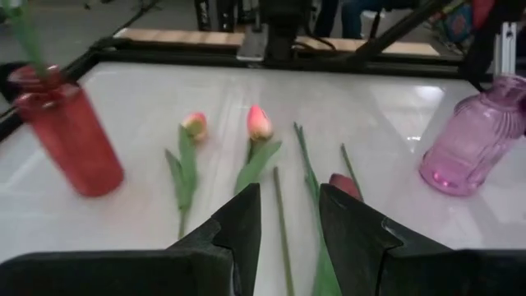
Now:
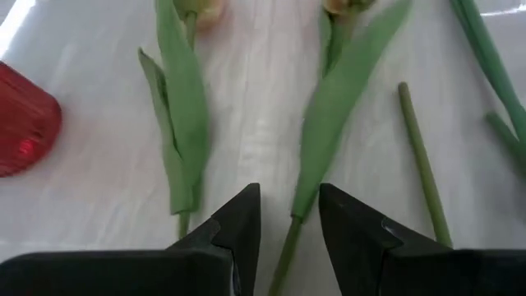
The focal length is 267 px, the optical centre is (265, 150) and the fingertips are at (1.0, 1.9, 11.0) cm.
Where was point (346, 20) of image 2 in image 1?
[258, 143]
